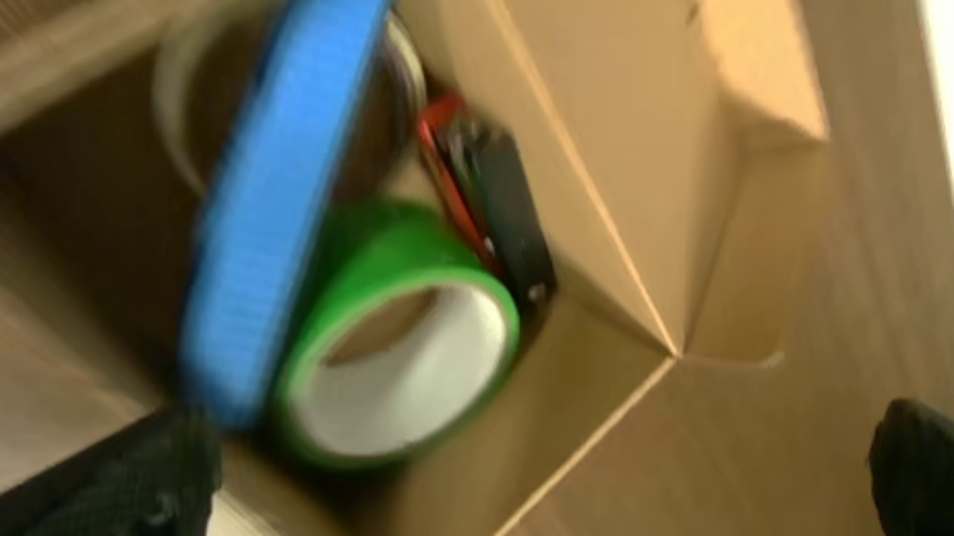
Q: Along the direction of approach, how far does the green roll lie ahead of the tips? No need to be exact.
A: 0.16 m or so.
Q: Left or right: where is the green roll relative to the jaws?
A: Left, as far as I can tell.
